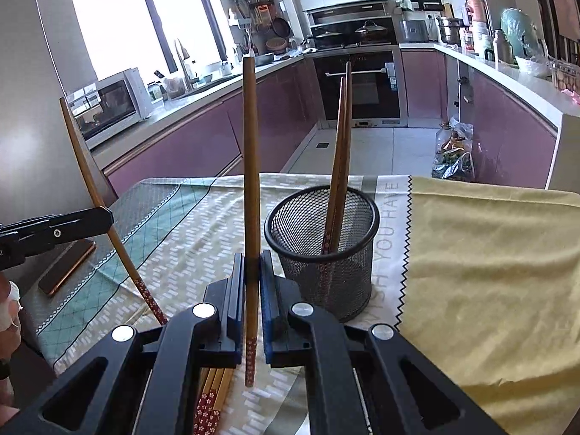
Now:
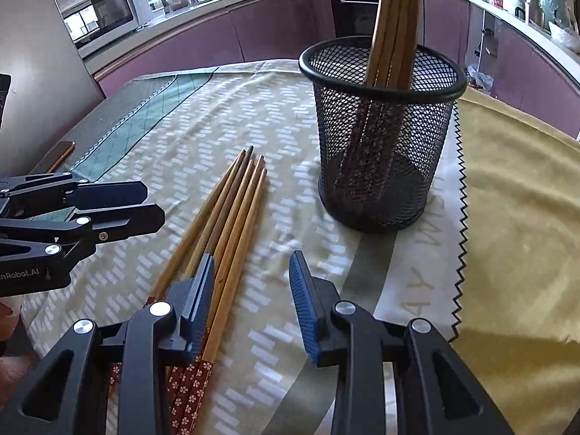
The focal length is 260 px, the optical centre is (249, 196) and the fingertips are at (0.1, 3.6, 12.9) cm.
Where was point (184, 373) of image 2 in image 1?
[202, 418]
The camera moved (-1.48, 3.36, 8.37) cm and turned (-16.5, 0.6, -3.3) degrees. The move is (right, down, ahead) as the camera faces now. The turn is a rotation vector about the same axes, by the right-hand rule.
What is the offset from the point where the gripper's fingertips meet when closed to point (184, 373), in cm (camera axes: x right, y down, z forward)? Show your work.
Match in image 1: (202, 418)
Lens distortion: too large to triangulate
Depth ≈ 11.3 cm
Right of the camera ≈ -3.5 cm
Down from the camera ≈ 9.5 cm
Offset = (right, down, depth) − fingertips = (-3.5, 9.5, 11.3) − (0.1, 3.6, 12.9) = (-3.6, 5.9, -1.6) cm
Between the fingers? no
